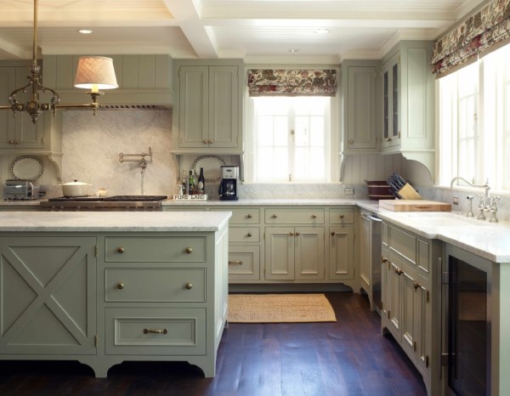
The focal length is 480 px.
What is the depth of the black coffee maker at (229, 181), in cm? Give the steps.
Endpoints: (229, 165), (227, 200)
True size ≈ 36.1 cm
Size in pixels = sqrt((229 - 227)^2 + (200 - 165)^2) = 35 px
Distance from the camera = focal length * true size / size in pixels = 480 * 36.1 / 35 = 495.1 cm
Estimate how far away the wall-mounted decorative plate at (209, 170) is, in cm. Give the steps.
Endpoints: (192, 164), (224, 164)
True size ≈ 35.9 cm
Size in pixels = 224 - 192 = 32 px
Distance from the camera = focal length * true size / size in pixels = 480 * 35.9 / 32 = 538.5 cm
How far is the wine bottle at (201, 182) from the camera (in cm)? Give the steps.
Endpoints: (201, 167), (201, 194)
True size ≈ 28.6 cm
Size in pixels = 194 - 167 = 27 px
Distance from the camera = focal length * true size / size in pixels = 480 * 28.6 / 27 = 508.4 cm
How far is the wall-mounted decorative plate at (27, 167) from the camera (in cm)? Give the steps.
Endpoints: (10, 168), (43, 168)
True size ≈ 37.4 cm
Size in pixels = 43 - 10 = 33 px
Distance from the camera = focal length * true size / size in pixels = 480 * 37.4 / 33 = 544.0 cm
